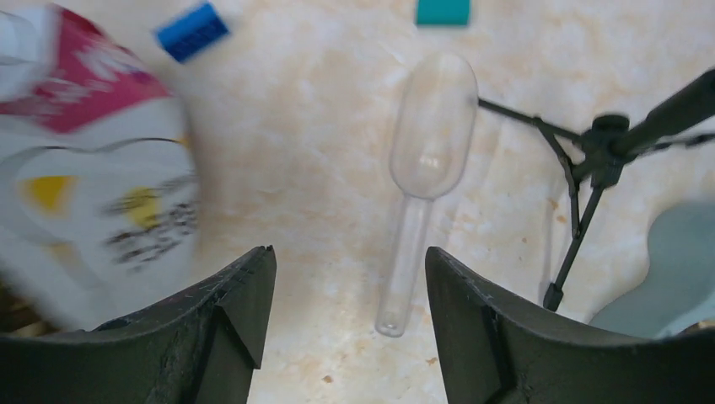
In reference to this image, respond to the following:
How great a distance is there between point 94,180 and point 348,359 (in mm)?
226

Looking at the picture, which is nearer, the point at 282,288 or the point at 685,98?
the point at 685,98

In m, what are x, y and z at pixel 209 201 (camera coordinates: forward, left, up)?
(0.348, 0.142, 0.003)

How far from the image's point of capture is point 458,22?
33.8cm

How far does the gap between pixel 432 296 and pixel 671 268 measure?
0.245 metres

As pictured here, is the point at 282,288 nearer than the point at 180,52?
Yes

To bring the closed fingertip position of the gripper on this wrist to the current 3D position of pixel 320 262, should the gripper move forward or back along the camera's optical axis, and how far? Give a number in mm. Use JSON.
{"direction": "forward", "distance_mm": 174}

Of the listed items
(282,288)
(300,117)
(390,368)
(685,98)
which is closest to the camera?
(685,98)

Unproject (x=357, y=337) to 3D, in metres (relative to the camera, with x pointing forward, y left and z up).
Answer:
(0.307, 0.001, -0.113)

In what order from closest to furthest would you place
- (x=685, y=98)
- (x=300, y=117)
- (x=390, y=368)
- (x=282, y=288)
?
(x=685, y=98)
(x=390, y=368)
(x=282, y=288)
(x=300, y=117)

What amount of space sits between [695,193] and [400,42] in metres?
0.282

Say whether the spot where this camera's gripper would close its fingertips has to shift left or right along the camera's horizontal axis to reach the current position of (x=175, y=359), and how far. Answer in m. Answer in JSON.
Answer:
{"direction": "left", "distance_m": 0.031}

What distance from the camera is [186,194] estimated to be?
0.247 metres

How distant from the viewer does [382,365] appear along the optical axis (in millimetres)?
301

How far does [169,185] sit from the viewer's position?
0.237 meters

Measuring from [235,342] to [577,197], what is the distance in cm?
27.5

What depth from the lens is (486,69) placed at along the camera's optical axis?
33.5cm

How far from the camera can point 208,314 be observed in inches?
3.36

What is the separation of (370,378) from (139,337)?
27.3cm

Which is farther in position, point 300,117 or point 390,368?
point 300,117

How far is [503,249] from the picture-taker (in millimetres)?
305

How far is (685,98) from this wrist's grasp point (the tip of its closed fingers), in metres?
0.175

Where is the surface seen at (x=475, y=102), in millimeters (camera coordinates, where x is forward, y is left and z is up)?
(331, -107, 93)

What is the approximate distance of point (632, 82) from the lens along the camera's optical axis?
12.42 inches

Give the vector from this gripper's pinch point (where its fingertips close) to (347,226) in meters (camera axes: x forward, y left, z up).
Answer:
(0.177, 0.005, 0.001)

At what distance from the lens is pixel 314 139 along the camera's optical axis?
0.345m

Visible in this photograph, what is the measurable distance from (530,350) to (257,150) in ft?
1.064
